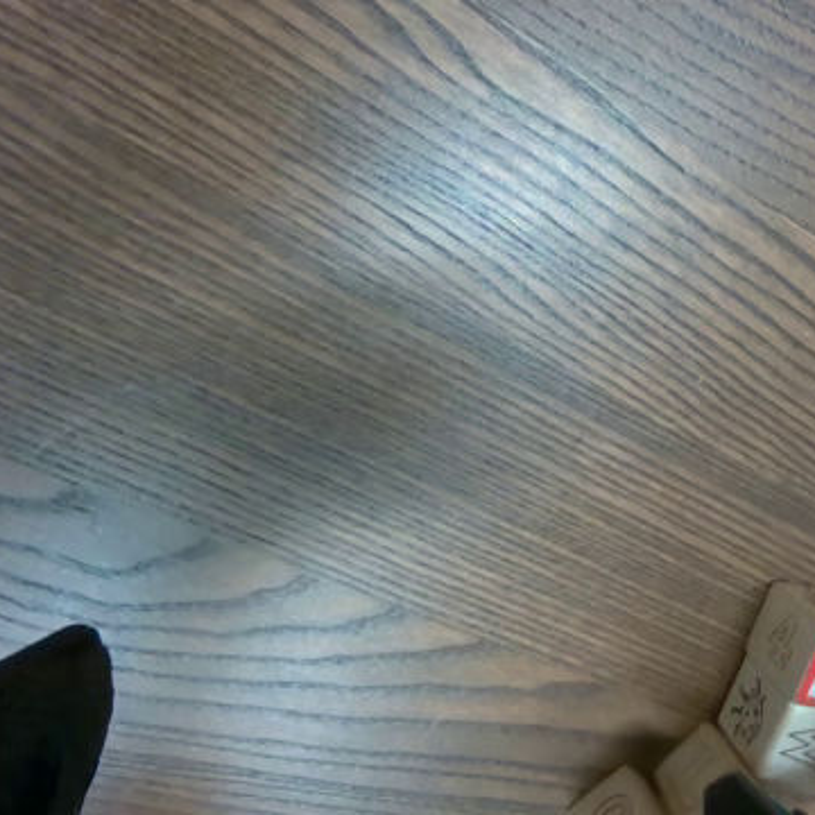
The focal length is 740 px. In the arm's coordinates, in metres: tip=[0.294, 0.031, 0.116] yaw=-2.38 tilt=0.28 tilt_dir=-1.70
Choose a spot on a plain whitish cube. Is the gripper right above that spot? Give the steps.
Plain whitish cube: pixel (700, 759)
Where the gripper would land: (387, 406)
Offset right in the image ~ 0.109 m
Offset up in the image ~ -0.139 m
Image right, in the arm's axes = (cos(yaw), sin(yaw)) = (cos(-2.38), sin(-2.38)) = (-0.724, -0.690)
Image up, in the arm's axes = (-sin(yaw), cos(yaw)) = (0.690, -0.724)
Move = offset right * image right + offset up * image up = 0.109 * (-0.724, -0.690) + (-0.139) * (0.690, -0.724) = (-0.175, 0.025) m
New position = tip + move = (0.294, 0.031) + (-0.175, 0.025) = (0.119, 0.056) m
Length of the move = sqrt((-0.175)**2 + 0.025**2) = 0.177 m
Lined up (within 0.02 m)? 0.177 >= 0.02, so no
